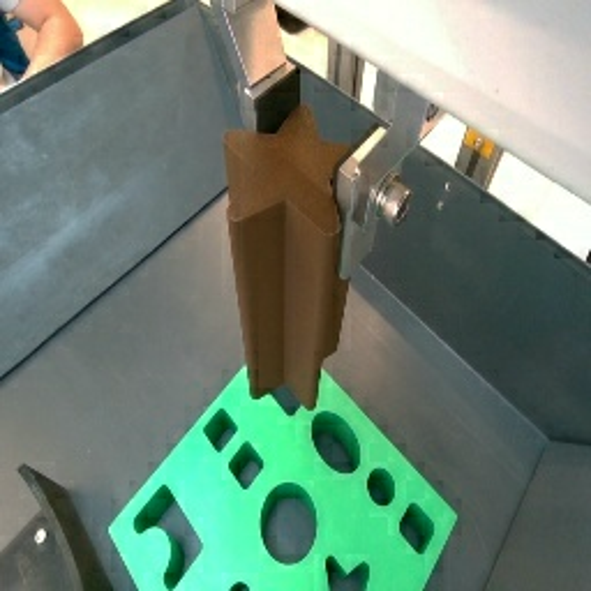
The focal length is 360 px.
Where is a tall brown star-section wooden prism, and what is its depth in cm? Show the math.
Pixel: (285, 222)
Edge pixels: (233, 261), (337, 255)
Span in pixels = sqrt((337 - 233)^2 + (261 - 255)^2) = 104 px
Physical span ≈ 3.5 cm
Depth = focal length * physical span / span in pixels = 360 * 3.5 / 104 = 12.1 cm
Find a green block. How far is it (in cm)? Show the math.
Pixel: (375, 513)
Edge pixels: (148, 480), (425, 480)
Span in pixels = 425 - 148 = 277 px
Physical span ≈ 26.7 cm
Depth = focal length * physical span / span in pixels = 360 * 26.7 / 277 = 34.7 cm
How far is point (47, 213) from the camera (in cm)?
43.8
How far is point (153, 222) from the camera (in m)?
0.523
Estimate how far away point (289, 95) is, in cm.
13.5
